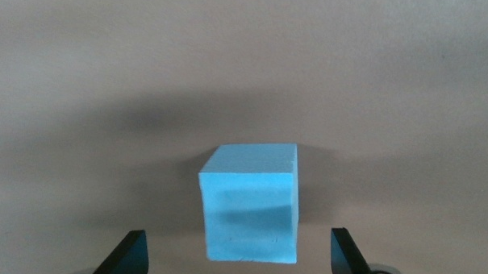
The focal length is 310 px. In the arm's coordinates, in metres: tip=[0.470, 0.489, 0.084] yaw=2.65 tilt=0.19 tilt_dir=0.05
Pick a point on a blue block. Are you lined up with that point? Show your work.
Blue block: pixel (250, 204)
Spot straight below the gripper: (244, 221)
Offset right in the image ≈ 0.003 m
Offset up in the image ≈ 0.011 m
Image right, in the arm's axes = (cos(yaw), sin(yaw)) = (cos(2.65), sin(2.65)) = (-0.882, 0.472)
Image up, in the arm's axes = (-sin(yaw), cos(yaw)) = (-0.472, -0.882)
Move = offset right × image right + offset up × image up = 0.003 × (-0.882, 0.472) + 0.011 × (-0.472, -0.882) = (-0.008, -0.008) m
New position = tip + move = (0.470, 0.489) + (-0.008, -0.008) = (0.462, 0.481) m
Length of the move = √((-0.008)² + (-0.008)²) = 0.011 m
Lined up (within 0.02 m)? 0.011 < 0.02, so yes
